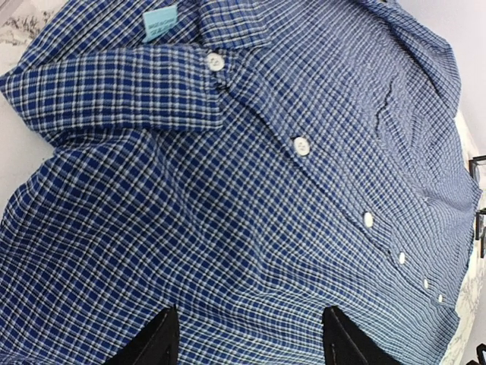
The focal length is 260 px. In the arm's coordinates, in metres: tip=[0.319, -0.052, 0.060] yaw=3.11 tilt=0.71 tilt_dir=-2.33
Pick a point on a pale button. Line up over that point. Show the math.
Pale button: at (215, 60)
Going straight down, the gripper lands at: (203, 285)
Error right in the image: about 0.006 m
Error up in the image: about 0.140 m
Image right, in the arm's axes = (cos(yaw), sin(yaw)) = (cos(3.11), sin(3.11)) = (-1.000, 0.032)
Image up, in the arm's axes = (-sin(yaw), cos(yaw)) = (-0.032, -1.000)
Move = error right * image right + error up * image up = 0.006 * (-1.000, 0.032) + 0.140 * (-0.032, -1.000) = (-0.010, -0.140) m
Target = tip + move = (0.319, -0.052) + (-0.010, -0.140) = (0.309, -0.192) m
Length of the move = sqrt((-0.010)^2 + (-0.140)^2) = 0.140 m
Lined up to begin with (within 0.02 m)? 0.140 >= 0.02, so no
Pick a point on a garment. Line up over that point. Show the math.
Garment: at (255, 194)
Going straight down, the gripper lands at: (203, 285)
Error right in the image: about 0.034 m
Error up in the image: about 0.054 m
Image right, in the arm's axes = (cos(yaw), sin(yaw)) = (cos(3.11), sin(3.11)) = (-1.000, 0.032)
Image up, in the arm's axes = (-sin(yaw), cos(yaw)) = (-0.032, -1.000)
Move = error right * image right + error up * image up = 0.034 * (-1.000, 0.032) + 0.054 * (-0.032, -1.000) = (-0.036, -0.053) m
Target = tip + move = (0.319, -0.052) + (-0.036, -0.053) = (0.283, -0.105) m
Length of the move = sqrt((-0.036)^2 + (-0.053)^2) = 0.064 m
Lined up to begin with (within 0.02 m)? 0.064 >= 0.02, so no
